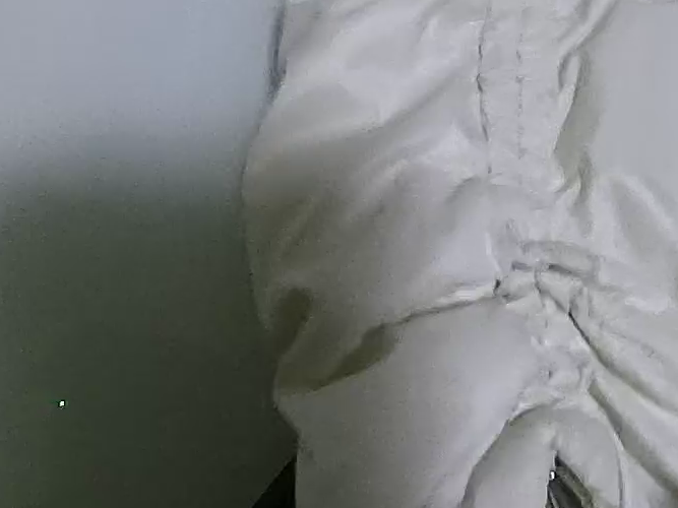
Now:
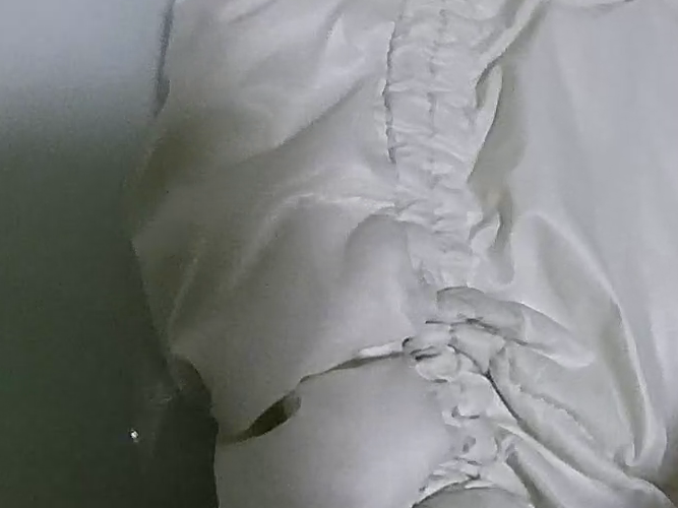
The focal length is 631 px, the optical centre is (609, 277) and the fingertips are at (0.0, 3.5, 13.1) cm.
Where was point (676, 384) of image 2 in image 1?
out of view
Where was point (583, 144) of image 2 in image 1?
[657, 118]
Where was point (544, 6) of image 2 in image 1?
[615, 2]
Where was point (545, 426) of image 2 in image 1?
[622, 360]
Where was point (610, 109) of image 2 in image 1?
out of view
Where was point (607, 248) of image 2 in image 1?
out of view
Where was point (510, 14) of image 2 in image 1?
[585, 10]
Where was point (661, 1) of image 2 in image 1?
out of view
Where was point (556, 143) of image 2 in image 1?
[631, 118]
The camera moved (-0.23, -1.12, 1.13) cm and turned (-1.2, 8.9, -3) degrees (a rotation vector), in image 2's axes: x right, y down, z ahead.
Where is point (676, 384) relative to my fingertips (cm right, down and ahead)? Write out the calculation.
Same point in image 1: out of view, so can't triangulate
Depth by eye ≈ 12.6 cm
Right of the camera = (x - centre x) × depth / focal length = (676 - 609) × 12.6 / 631 = 1.3 cm
Down from the camera = (y - centre y) × depth / focal length = (384 - 277) × 12.6 / 631 = 2.1 cm
Offset = (right, down, depth) - fingertips = (1.3, 2.1, 12.6) - (0.0, 3.5, 13.1) = (1.3, -1.4, -0.5) cm
Between the fingers? maybe
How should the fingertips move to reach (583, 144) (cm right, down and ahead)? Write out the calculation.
Same point in image 1: (657, 118)
Lens distortion: small
With the camera's turn undone = (657, 118) rotated by (1.2, -8.9, 3) degrees = (567, 104)
Disparity in y = 104 - 144 = -40 px
Pixels from centre = 104 - 277 = -173 px
Depth = (focal length × move down - pixels from centre × move ahead) / disparity = (631 × (-1.12) - (-173) × 1.13) / (-40) = (-706.72 - (-195.49)) / (-40) = -511.23 / (-40) = 12.8 cm
Right of the camera = (x - centre x) × depth / focal length = (583 - 609) × 12.8 / 631 = -0.5 cm
Down from the camera = (y - centre y) × depth / focal length = (144 - 277) × 12.8 / 631 = -2.7 cm
Offset = (right, down, depth) - fingertips = (-0.5, -2.7, 12.8) - (0.0, 3.5, 13.1) = (-0.5, -6.2, -0.3) cm
Between the fingers? no
